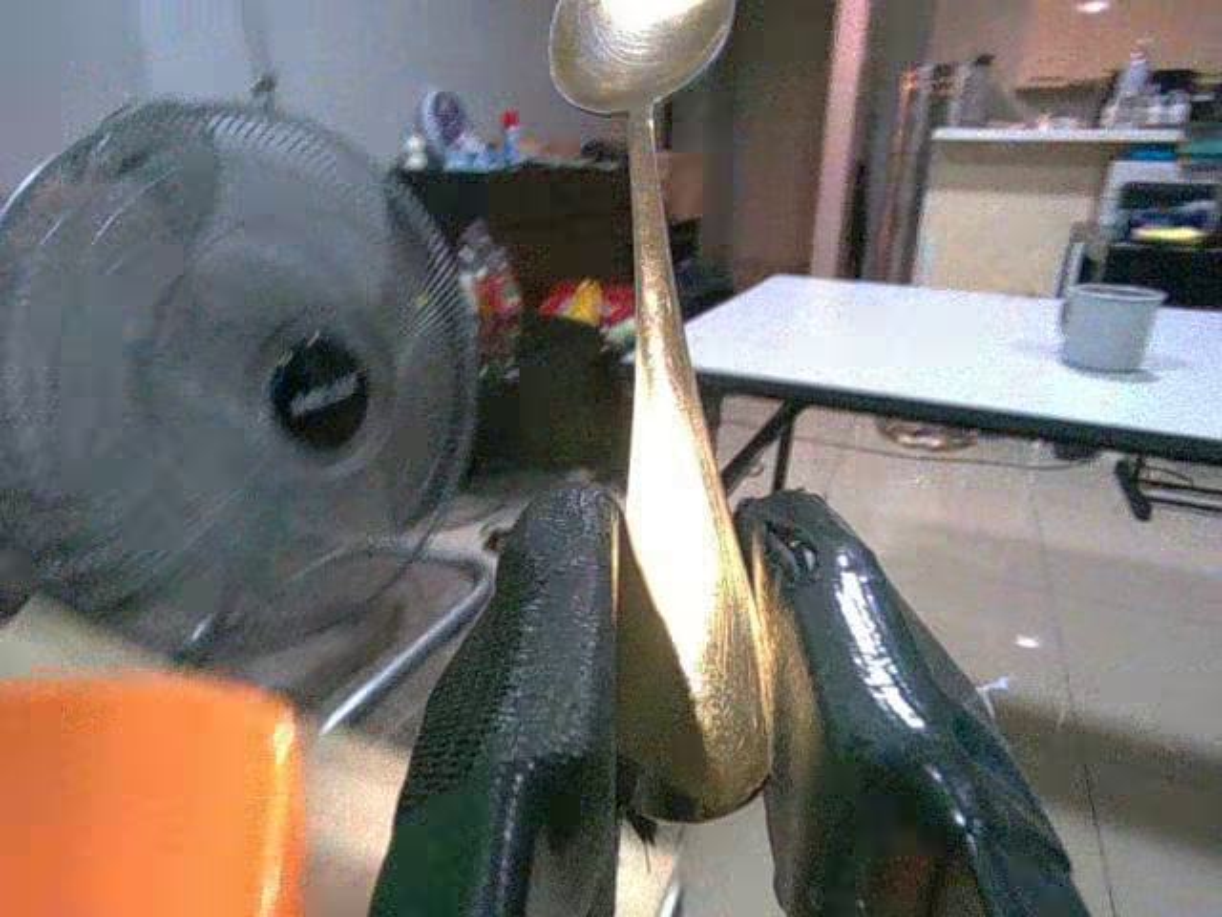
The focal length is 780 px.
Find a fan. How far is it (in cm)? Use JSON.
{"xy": [239, 316], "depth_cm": 59.7}
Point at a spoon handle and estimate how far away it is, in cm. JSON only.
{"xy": [680, 526], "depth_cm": 9.7}
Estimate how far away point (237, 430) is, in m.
0.594
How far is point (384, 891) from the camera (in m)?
0.056
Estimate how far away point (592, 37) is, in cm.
14.8
